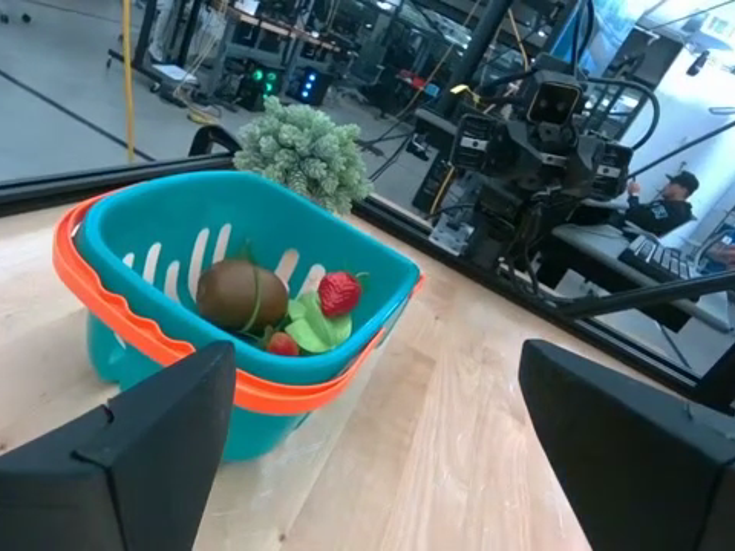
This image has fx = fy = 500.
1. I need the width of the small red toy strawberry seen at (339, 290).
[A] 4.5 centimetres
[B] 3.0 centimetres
B
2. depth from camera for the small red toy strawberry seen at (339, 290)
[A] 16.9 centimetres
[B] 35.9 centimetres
B
